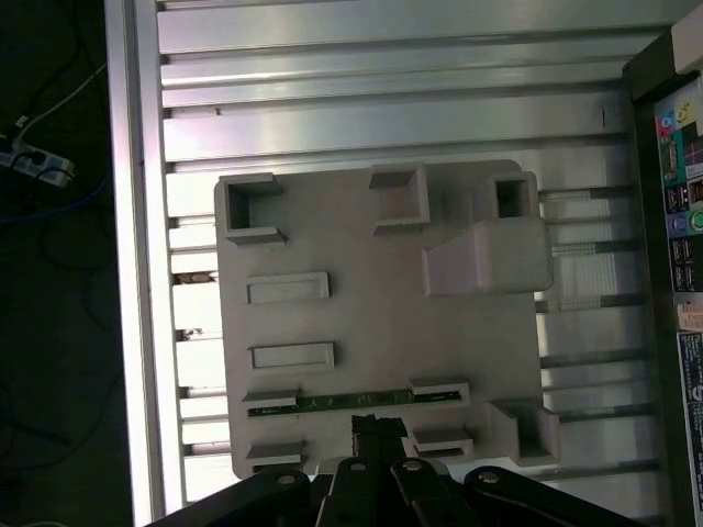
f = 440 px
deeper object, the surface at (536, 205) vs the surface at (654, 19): surface at (654, 19)
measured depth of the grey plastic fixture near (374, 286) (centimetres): 30
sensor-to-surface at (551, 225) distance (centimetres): 31
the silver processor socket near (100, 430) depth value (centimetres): not in view
